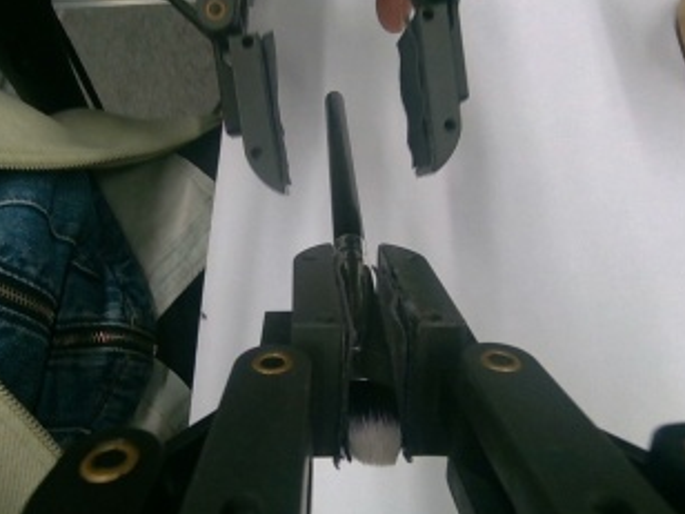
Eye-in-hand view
Between the point at (376, 350) and the point at (514, 410), which is further from where the shot was taken? Use a full sentence. Of the point at (514, 410) and the point at (376, 350), the one farther from the camera is the point at (376, 350).
which is deeper the point at (674, 301) or the point at (550, 25)
Use a full sentence. Between the point at (674, 301) and the point at (550, 25), the object deeper in the scene is the point at (550, 25).
Is the point at (514, 176) at a shallower depth than the point at (637, 390)? Write 1 for yes and 0 for no. 0
